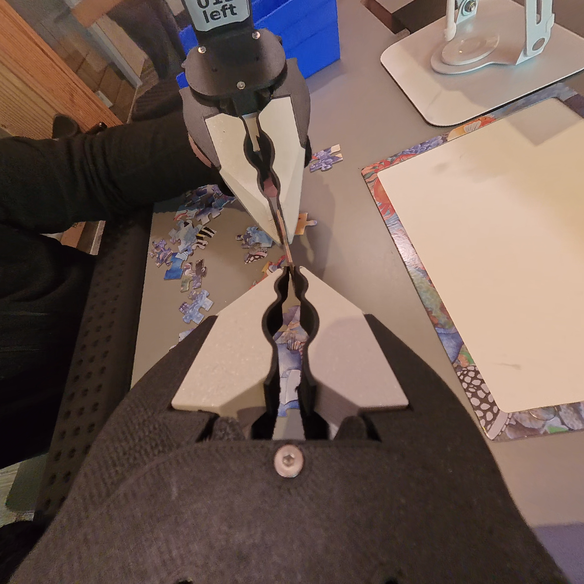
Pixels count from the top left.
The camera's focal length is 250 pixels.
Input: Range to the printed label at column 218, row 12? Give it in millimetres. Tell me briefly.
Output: Somewhere near 162 mm.
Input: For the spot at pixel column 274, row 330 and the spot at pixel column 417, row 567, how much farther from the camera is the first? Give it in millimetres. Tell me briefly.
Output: About 70 mm.
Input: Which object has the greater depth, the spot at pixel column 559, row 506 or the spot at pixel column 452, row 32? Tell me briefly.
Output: That would be the spot at pixel column 452, row 32.
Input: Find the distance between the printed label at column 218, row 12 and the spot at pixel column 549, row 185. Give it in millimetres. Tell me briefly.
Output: They're about 303 mm apart.
